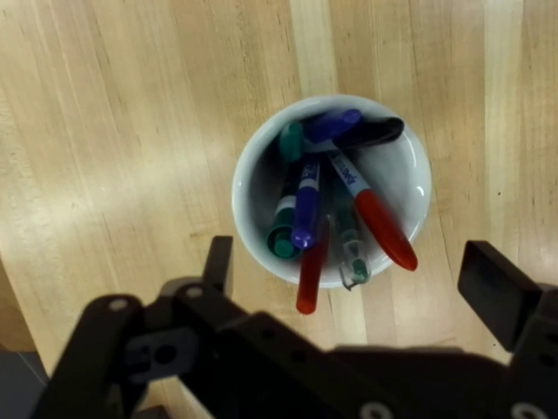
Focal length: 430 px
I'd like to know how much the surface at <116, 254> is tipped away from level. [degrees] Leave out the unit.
0

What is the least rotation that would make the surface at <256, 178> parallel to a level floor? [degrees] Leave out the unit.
65

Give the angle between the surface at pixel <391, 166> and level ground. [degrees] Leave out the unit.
72

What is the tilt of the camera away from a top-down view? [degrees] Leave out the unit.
19

